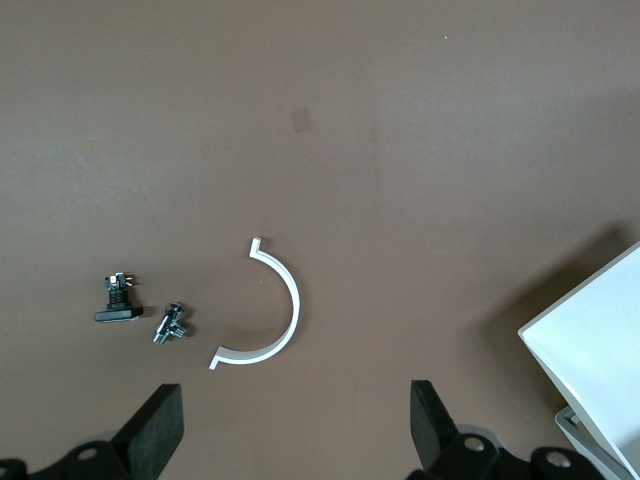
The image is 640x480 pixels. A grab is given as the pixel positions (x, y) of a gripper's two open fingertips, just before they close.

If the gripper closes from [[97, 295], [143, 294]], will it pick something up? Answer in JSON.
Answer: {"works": true}

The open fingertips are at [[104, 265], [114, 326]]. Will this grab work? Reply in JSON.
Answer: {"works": true}

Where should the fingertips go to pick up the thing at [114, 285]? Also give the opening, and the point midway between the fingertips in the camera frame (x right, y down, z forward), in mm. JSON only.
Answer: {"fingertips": [[96, 283], [154, 311]], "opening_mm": 87, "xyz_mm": [-273, 74, 533]}

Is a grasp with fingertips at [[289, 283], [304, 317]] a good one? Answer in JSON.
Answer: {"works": false, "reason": "finger_hits_object"}

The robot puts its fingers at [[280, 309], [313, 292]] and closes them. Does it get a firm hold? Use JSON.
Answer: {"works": true}

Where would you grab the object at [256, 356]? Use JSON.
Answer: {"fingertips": [[282, 320], [302, 327]]}

